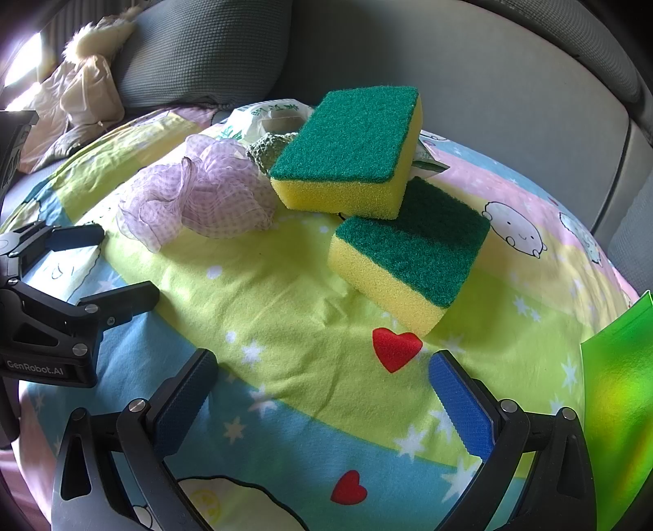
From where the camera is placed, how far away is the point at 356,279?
122 mm

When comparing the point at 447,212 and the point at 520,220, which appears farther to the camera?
the point at 520,220

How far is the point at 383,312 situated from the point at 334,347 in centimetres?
3.2

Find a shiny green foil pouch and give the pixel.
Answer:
(620, 400)

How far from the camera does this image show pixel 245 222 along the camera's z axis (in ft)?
0.43

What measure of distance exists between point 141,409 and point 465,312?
0.16m

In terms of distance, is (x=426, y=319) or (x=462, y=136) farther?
(x=462, y=136)

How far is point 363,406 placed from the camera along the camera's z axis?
0.311 feet

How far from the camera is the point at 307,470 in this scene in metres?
0.08

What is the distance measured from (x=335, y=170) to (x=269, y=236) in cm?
6.5

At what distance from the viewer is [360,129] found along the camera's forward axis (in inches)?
4.27

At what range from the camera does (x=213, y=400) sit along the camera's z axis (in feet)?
0.31

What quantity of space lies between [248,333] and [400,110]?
0.447ft

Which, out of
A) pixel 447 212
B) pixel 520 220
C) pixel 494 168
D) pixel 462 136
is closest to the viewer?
pixel 447 212

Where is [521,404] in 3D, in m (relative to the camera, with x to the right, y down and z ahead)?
(0.102, 0.065, 0.089)

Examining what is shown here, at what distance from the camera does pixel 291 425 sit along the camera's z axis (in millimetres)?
90

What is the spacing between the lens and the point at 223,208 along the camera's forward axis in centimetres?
12.3

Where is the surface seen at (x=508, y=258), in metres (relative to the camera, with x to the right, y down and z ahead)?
(0.143, -0.016, 0.157)
